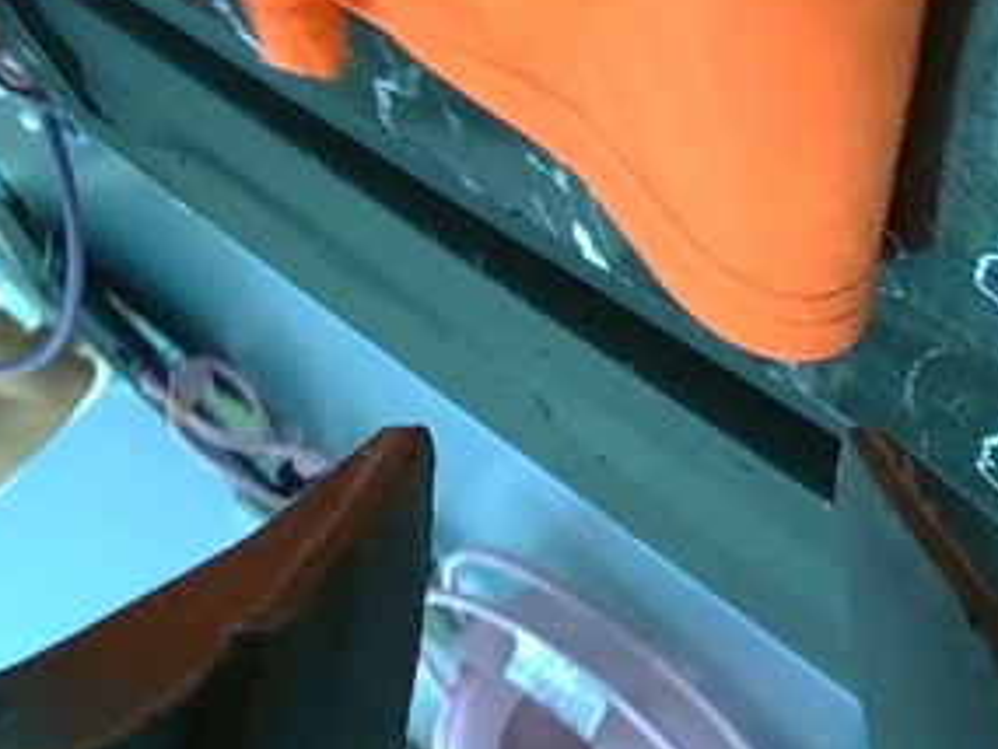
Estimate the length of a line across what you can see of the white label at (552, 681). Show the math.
Physical size: about 4.2 cm
Endpoints: (516, 652), (600, 720)
Size in pixels = sqrt((600 - 516)^2 + (720 - 652)^2) = 108 px
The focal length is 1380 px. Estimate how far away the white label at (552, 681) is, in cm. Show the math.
Depth = focal length * physical size / size in pixels = 1380 * 4.2 / 108 = 53.7 cm
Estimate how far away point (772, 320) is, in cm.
19.3
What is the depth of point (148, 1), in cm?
39.9
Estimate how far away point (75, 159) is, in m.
0.63
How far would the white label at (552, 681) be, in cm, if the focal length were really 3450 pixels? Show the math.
Depth = focal length * physical size / size in pixels = 3450 * 4.2 / 108 = 134.2 cm
